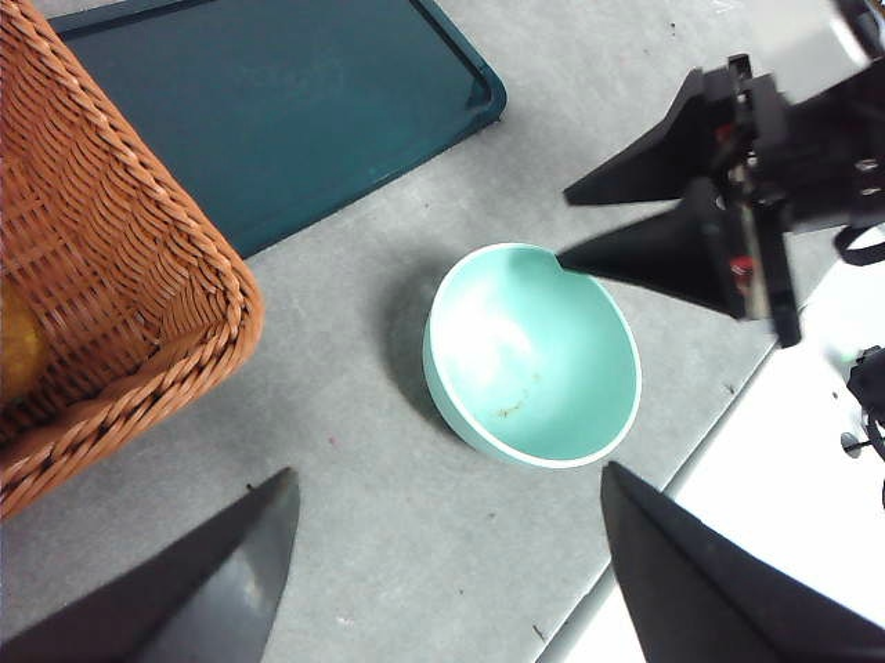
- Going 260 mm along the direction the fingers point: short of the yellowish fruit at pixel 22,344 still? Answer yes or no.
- no
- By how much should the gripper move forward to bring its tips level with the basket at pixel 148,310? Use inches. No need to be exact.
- 7 in
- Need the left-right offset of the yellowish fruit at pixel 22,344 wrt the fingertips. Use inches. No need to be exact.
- left by 6 in
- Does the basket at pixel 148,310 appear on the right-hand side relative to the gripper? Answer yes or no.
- no
